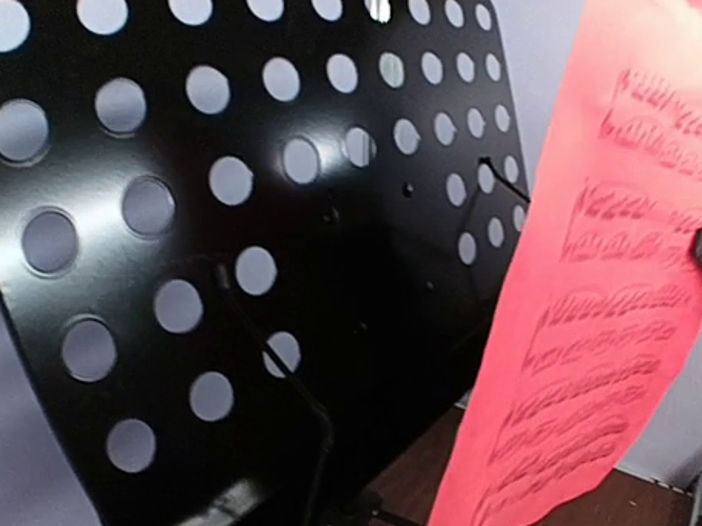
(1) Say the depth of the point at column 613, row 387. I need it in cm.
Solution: 25.4 cm
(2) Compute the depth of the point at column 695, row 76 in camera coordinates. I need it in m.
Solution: 0.180 m
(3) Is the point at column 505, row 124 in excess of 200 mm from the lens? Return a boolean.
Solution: True
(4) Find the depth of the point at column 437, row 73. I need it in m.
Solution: 0.338 m
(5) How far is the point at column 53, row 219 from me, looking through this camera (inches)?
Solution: 6.9 in
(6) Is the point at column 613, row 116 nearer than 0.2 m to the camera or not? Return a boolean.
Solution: True
